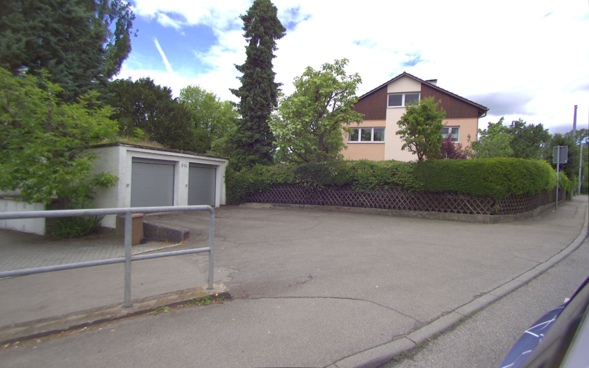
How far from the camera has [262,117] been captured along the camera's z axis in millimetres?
16251

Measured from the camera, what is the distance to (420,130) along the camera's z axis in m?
11.4

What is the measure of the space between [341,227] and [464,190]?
5.02 metres

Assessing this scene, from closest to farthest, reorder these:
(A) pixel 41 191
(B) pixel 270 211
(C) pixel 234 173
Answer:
1. (A) pixel 41 191
2. (B) pixel 270 211
3. (C) pixel 234 173

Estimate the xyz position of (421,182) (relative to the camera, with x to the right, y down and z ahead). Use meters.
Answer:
(5.04, 0.09, 11.73)

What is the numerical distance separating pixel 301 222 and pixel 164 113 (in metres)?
18.5

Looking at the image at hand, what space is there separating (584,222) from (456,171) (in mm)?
4875

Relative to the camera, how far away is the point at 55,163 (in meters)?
9.78

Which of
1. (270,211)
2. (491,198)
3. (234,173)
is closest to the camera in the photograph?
(491,198)

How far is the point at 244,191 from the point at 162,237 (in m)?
6.48

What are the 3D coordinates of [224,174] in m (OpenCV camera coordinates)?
(-3.51, -0.31, 16.22)

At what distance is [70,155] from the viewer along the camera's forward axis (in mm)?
10008

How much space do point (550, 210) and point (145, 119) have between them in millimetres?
25157

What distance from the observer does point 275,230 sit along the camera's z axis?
31.8 feet

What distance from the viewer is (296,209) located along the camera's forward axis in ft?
47.9

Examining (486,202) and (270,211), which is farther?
(270,211)

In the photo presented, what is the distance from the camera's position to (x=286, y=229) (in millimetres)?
9789

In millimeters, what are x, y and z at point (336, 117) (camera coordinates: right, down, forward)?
(2064, -2768, 13841)

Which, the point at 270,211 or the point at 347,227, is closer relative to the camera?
the point at 347,227

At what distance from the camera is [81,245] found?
30.9 ft

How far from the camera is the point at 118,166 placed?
10.6m

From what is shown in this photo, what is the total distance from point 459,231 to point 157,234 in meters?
9.32

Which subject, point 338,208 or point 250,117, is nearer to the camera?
point 338,208
